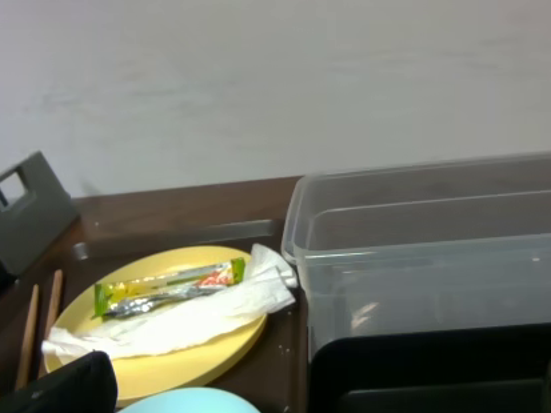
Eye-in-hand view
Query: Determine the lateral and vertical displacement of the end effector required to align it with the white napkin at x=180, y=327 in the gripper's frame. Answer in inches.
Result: 4 inches left; 5 inches down
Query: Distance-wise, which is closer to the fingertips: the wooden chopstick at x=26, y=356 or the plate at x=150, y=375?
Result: the plate
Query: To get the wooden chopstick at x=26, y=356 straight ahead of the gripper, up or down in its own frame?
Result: down
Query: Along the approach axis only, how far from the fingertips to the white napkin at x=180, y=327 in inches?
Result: ~8 inches
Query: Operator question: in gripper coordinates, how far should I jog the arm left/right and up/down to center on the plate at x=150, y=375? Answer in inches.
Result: 5 inches left; 6 inches down
